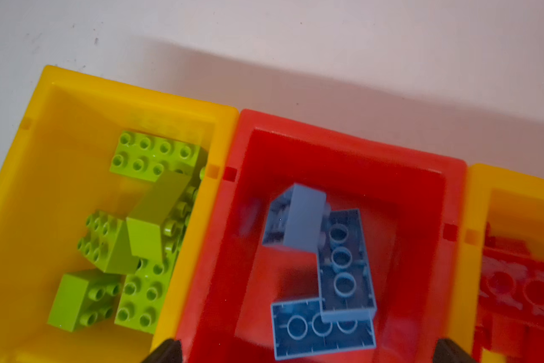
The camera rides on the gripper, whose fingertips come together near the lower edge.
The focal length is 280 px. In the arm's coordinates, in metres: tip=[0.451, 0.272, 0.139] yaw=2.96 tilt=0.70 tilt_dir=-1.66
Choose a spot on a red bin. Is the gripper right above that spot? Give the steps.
Red bin: pixel (352, 146)
Going straight down, the gripper lands at: (312, 309)
Offset right in the image ≈ 0.025 m
Offset up in the image ≈ 0.082 m
Image right, in the arm's axes = (cos(yaw), sin(yaw)) = (cos(2.96), sin(2.96)) = (-0.984, 0.181)
Image up, in the arm's axes = (-sin(yaw), cos(yaw)) = (-0.181, -0.984)
Move = offset right · image right + offset up · image up = 0.025 · (-0.984, 0.181) + 0.082 · (-0.181, -0.984) = (-0.039, -0.076) m
New position = tip + move = (0.451, 0.272) + (-0.039, -0.076) = (0.412, 0.196) m
Distance to move = √((-0.039)² + (-0.076)²) = 0.085 m
Lined up (within 0.02 m)? 0.085 ≥ 0.02, so no
